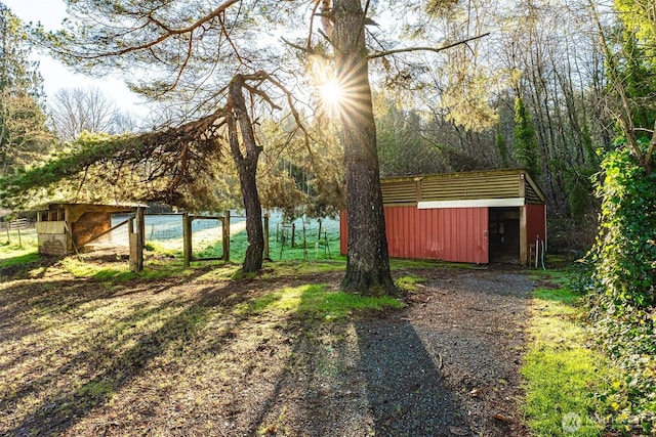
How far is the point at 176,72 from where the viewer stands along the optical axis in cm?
736

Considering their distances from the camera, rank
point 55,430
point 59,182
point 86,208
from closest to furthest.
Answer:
point 55,430, point 59,182, point 86,208

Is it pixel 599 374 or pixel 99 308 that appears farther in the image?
pixel 99 308

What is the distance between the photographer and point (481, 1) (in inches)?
206

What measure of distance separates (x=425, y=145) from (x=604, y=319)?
13830mm

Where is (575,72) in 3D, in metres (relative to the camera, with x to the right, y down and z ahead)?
(9.37, -5.55, 13.99)

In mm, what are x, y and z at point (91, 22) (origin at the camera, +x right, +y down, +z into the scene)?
(-3609, -3007, 5648)

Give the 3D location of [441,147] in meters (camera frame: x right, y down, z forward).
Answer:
(4.49, -2.81, 14.66)

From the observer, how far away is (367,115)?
5.32m

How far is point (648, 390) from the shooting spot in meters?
2.23

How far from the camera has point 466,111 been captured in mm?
6547

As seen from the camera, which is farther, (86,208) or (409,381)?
(86,208)

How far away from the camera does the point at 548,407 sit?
2.28 m

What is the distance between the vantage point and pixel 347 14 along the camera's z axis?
5.27 m

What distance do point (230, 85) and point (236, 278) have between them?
4078 mm

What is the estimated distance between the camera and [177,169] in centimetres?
866

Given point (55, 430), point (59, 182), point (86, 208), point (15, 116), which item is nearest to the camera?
point (55, 430)

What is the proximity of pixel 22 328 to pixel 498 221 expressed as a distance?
495 inches

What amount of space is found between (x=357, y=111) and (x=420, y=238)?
6.39 metres

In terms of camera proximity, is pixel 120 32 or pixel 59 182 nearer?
pixel 120 32

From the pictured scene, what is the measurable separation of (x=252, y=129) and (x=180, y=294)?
12.9ft

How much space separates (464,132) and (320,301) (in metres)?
13.8

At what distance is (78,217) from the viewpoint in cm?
1025
